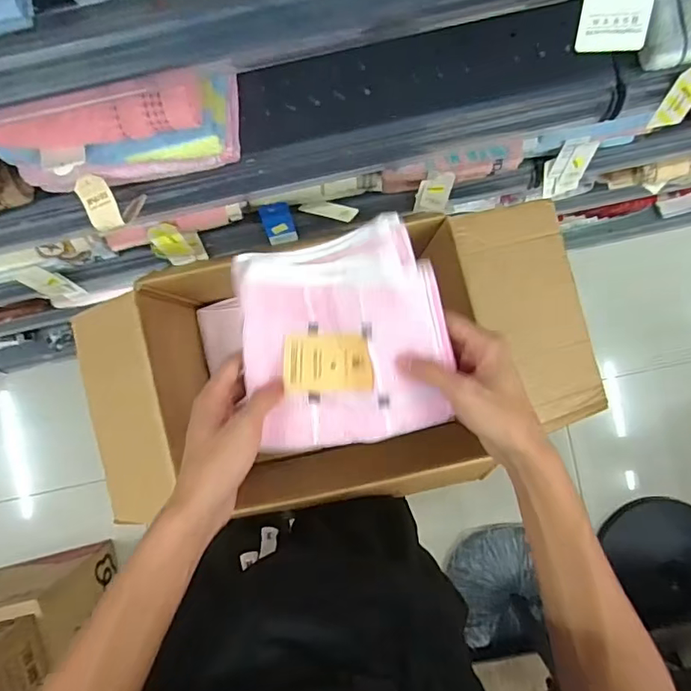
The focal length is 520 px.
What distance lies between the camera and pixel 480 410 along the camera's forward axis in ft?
1.325

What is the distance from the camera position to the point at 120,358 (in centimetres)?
65.4

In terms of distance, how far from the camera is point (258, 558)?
515 millimetres

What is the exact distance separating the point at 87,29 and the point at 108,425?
0.518m

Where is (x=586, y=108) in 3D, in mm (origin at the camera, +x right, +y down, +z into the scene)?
(251, -248, 542)

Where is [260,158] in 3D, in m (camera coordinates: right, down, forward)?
(-0.086, -0.190, 0.529)

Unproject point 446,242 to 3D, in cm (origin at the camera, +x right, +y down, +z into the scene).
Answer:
(12.8, -13.0, 65.6)

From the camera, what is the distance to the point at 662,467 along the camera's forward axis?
146.4 cm

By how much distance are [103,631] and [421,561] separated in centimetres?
31.1

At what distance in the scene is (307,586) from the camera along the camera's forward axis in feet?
1.501

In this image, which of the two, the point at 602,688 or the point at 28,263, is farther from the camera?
the point at 28,263

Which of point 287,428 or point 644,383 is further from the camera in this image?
point 644,383

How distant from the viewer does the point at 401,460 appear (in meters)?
0.700

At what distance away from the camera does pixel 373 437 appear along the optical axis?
45.8 cm

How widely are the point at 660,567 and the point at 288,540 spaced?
3.892 feet

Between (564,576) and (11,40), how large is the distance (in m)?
0.498

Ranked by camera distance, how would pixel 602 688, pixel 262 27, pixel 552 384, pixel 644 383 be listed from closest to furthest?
pixel 262 27 → pixel 602 688 → pixel 552 384 → pixel 644 383

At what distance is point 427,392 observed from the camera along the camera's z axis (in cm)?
44.6

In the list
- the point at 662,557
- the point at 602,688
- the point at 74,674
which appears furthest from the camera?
the point at 662,557

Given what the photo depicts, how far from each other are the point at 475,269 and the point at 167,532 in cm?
45.6

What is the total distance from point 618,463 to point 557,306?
1087 millimetres

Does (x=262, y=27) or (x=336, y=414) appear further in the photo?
(x=336, y=414)

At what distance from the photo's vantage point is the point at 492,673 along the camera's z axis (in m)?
1.257
